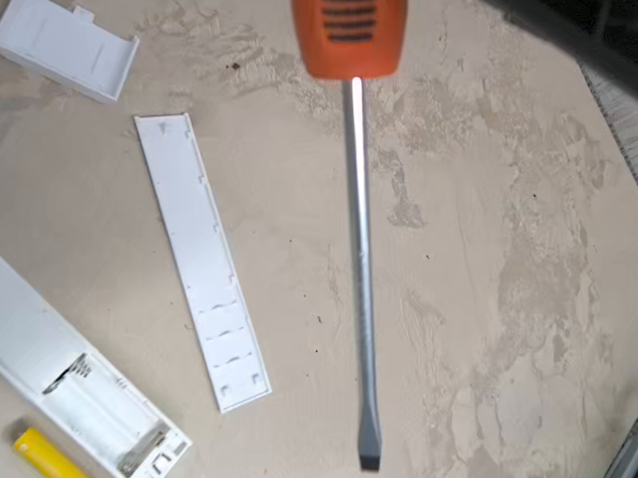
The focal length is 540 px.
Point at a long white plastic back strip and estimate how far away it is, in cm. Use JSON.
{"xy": [203, 263], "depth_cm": 28.2}
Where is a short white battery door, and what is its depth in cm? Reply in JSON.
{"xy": [64, 40], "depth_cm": 27.1}
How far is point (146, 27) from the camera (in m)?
0.300
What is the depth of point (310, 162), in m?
0.340
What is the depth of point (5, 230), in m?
0.238
